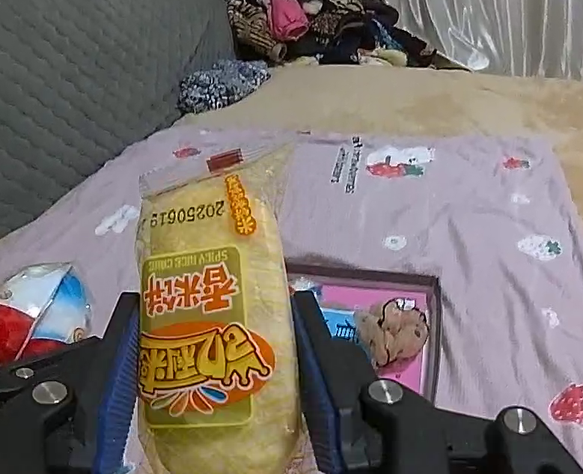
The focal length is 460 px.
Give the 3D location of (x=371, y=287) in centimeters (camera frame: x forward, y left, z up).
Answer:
(62.0, -11.0, -6.9)

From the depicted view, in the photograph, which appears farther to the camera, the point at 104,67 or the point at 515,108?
the point at 515,108

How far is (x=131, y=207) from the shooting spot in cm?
82.5

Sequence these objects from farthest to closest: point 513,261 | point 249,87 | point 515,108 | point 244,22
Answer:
point 244,22
point 249,87
point 515,108
point 513,261

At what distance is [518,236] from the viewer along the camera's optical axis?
679mm

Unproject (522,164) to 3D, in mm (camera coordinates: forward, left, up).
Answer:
(884, -496, 139)

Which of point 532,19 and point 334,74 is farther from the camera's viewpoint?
point 532,19

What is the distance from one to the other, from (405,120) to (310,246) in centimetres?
62.6

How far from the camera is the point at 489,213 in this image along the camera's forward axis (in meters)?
0.739

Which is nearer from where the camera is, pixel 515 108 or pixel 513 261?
pixel 513 261

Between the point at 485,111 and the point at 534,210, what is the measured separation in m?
0.573

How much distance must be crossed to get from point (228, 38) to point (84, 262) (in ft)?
4.530

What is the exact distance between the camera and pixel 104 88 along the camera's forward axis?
1074mm

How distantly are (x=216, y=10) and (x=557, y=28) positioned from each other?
1.993 metres

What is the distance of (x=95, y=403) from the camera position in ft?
0.240

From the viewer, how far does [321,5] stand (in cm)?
187.1

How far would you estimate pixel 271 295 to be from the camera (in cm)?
10.5

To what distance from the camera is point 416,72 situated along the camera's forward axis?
1584 mm

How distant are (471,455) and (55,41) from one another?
3.706 ft

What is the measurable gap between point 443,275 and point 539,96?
103.2 cm

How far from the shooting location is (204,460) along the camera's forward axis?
91 mm

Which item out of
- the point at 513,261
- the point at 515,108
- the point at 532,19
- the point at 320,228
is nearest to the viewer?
the point at 513,261

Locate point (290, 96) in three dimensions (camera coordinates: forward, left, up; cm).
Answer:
(141.7, -0.4, 44.5)
